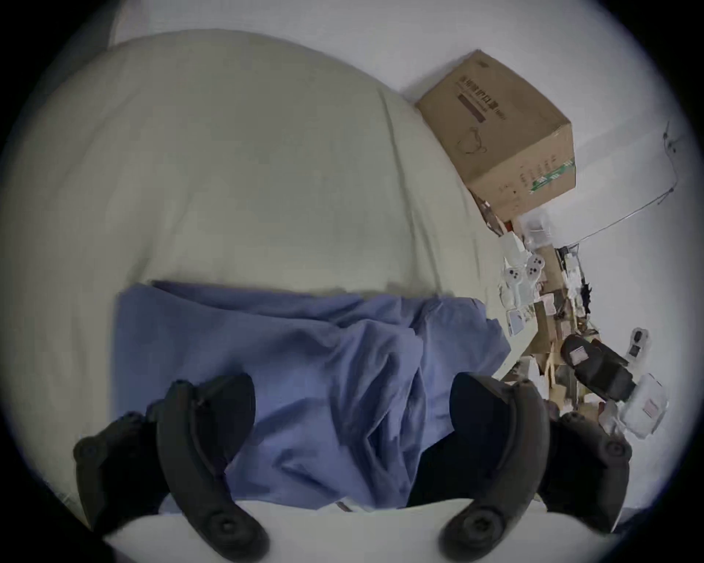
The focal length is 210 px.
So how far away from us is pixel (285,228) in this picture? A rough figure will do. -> 182 millimetres
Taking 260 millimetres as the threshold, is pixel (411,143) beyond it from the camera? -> Yep
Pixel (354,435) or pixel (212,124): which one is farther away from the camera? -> Pixel (212,124)
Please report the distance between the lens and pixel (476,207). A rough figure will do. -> 603 millimetres
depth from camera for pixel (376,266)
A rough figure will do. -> 232 millimetres
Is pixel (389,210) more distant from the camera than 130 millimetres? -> Yep
